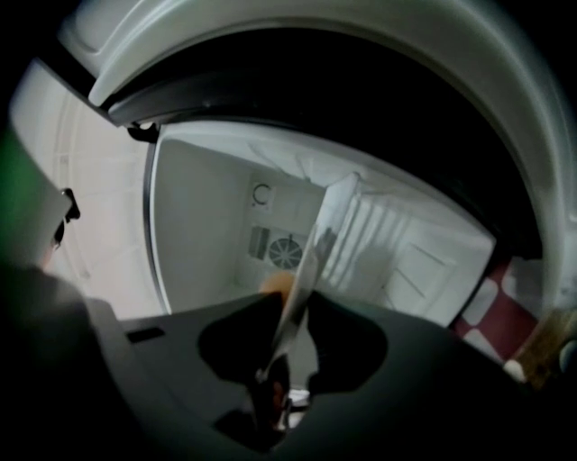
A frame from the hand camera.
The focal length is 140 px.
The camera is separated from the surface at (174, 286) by 0.16 meters.
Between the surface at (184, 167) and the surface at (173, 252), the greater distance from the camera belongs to the surface at (173, 252).
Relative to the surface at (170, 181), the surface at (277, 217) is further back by 0.18 meters.
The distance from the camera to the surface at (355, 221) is 0.28 meters.
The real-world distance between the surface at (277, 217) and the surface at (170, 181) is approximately 0.21 meters.
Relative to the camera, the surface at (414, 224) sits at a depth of 0.23 meters.
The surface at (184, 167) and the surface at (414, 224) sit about 0.40 meters from each other.
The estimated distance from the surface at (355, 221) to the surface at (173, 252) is 0.33 meters.
